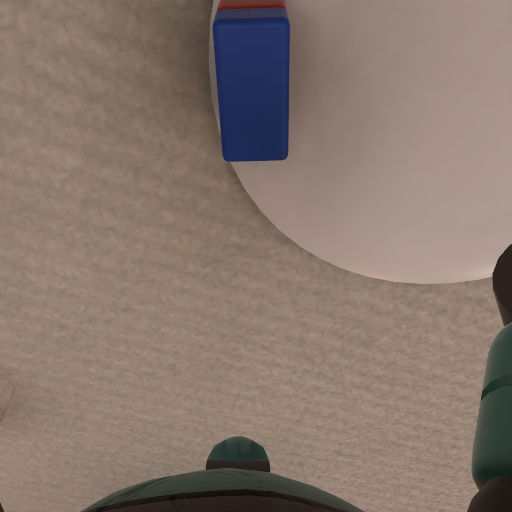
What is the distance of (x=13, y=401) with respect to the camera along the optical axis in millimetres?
417

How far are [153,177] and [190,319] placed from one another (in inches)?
4.66

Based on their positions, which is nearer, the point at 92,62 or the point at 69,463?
the point at 92,62

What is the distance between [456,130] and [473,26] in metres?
0.053

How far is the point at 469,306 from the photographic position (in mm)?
348

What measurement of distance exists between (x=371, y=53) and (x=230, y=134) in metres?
0.088

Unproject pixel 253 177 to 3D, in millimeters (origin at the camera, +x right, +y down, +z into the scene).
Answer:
(-1, -45, 275)

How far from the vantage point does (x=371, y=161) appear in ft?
0.908

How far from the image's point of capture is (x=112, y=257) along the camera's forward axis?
32.0cm

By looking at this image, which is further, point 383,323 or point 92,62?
point 383,323

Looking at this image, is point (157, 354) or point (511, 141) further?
point (157, 354)

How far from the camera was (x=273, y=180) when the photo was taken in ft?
0.904

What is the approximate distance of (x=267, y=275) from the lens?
12.97 inches

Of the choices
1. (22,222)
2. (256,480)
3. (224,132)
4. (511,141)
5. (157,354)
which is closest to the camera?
(256,480)

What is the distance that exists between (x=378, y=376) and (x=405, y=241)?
0.142 metres

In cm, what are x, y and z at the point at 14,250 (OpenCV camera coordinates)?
(-15.8, -0.4, 31.6)

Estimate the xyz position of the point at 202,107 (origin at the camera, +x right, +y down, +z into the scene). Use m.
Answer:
(-0.028, -0.079, 0.257)

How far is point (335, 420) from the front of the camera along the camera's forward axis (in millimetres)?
436

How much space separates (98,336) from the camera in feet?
1.203

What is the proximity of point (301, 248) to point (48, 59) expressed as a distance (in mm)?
178

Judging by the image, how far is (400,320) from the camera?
0.357 m

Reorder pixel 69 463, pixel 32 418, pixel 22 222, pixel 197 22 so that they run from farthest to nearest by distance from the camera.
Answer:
pixel 69 463, pixel 32 418, pixel 22 222, pixel 197 22

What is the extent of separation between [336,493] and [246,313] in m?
0.287
